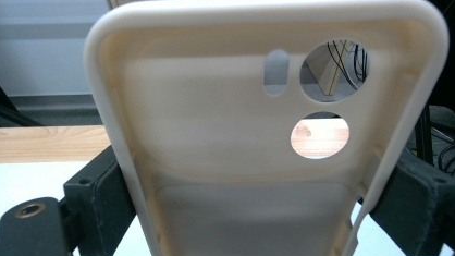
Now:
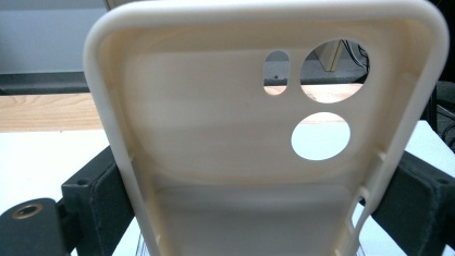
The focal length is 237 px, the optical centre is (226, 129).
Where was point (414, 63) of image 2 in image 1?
on the gripper
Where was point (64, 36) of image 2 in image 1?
[78, 62]
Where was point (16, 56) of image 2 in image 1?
[32, 79]
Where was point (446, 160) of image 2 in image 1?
hidden
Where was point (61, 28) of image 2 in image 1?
[75, 55]
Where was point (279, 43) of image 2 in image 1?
on the gripper
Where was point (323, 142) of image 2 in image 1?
hidden
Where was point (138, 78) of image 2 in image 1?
moved
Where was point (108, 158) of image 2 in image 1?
on the gripper
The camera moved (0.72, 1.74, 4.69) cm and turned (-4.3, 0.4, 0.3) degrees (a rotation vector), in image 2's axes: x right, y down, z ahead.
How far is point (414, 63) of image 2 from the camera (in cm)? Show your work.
In image 1: it moves with the camera, so can't triangulate
Depth ≈ 5.5 cm
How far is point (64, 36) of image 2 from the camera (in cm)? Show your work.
In image 1: (78, 62)
Lens distortion: small
With the camera's turn undone = (78, 62) rotated by (4.3, -0.4, -0.3) degrees = (72, 43)
Parallax in x = 72 - 64 = 8 px, too small to triangulate
Depth ≈ 121.7 cm
